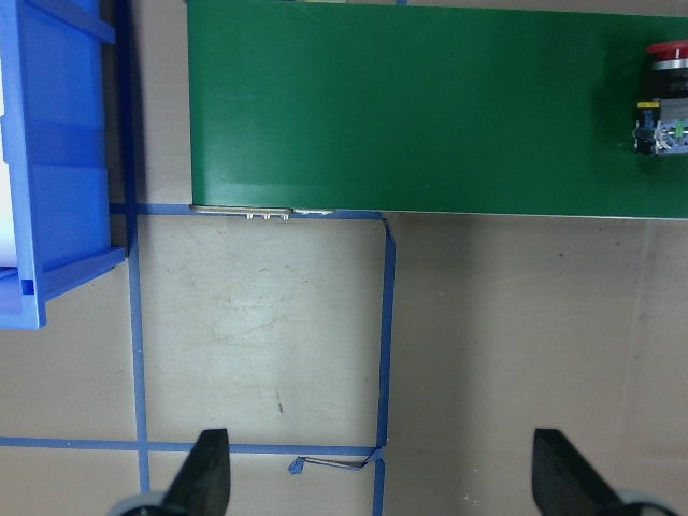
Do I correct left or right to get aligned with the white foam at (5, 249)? Left
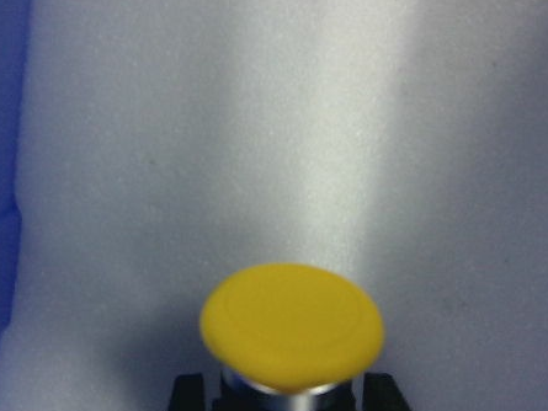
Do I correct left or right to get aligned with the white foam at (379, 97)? Right
